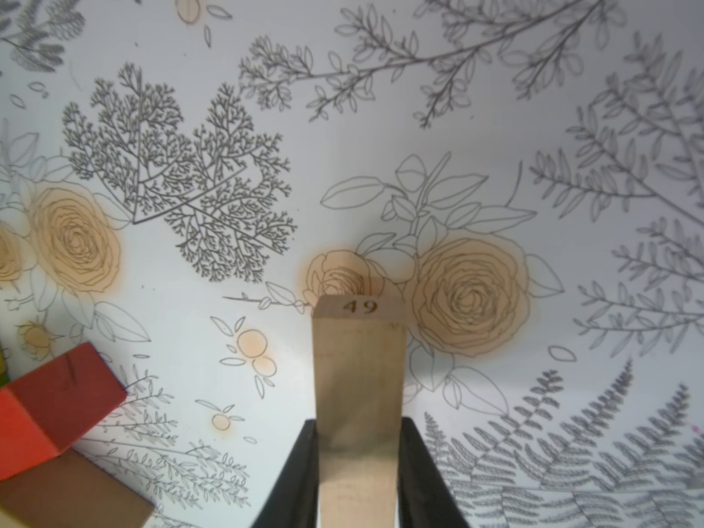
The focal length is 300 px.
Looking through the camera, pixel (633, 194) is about 3.2 inches away.
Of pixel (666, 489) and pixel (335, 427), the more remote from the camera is pixel (666, 489).
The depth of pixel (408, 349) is 4.1 inches.
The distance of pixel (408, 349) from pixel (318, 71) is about 3.5 inches.
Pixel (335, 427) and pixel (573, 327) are 3.2 inches apart.
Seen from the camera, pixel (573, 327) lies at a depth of 3.7 inches.
